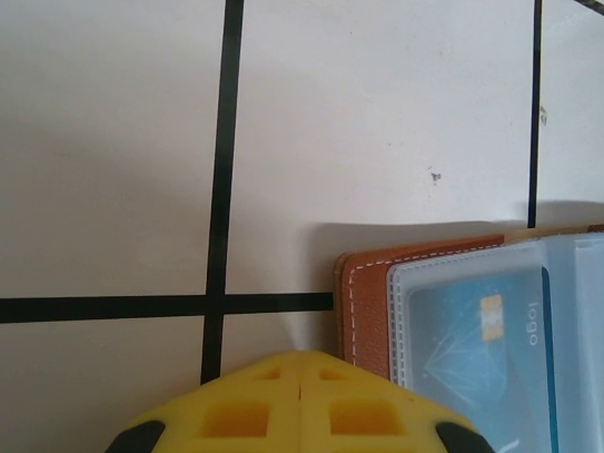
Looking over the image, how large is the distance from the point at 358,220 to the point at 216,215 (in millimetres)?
34

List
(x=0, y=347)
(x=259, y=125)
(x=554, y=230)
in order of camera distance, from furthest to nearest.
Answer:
(x=554, y=230)
(x=259, y=125)
(x=0, y=347)

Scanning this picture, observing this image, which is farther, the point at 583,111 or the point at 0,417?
the point at 583,111

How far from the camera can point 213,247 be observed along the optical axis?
8.6 cm

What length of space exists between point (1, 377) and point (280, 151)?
0.207 ft

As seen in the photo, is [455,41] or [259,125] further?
[455,41]

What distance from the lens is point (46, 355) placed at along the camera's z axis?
7.2 cm

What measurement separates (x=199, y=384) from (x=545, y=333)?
9.3cm

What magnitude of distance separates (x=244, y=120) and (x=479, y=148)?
2.78 inches

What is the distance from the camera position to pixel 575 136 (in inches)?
5.77

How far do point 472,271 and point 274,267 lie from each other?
0.165ft

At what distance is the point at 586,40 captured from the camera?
150mm

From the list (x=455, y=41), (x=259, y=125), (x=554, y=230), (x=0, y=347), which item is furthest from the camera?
(x=554, y=230)

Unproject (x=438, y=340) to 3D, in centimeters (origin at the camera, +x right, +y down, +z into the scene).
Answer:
(3.1, 2.6, 10.2)

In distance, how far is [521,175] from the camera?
0.132 m

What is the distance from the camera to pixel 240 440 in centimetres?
6.1

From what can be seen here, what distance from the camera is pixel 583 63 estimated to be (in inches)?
5.85

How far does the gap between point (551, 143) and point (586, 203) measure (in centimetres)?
2.8

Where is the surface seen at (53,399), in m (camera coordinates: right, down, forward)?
(-0.041, 0.029, 0.073)

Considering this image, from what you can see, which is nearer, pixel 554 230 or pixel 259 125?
pixel 259 125

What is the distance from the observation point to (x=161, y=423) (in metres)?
0.065

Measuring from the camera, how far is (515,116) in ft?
0.430

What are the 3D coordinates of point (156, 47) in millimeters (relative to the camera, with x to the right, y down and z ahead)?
(-27, -33, 79)
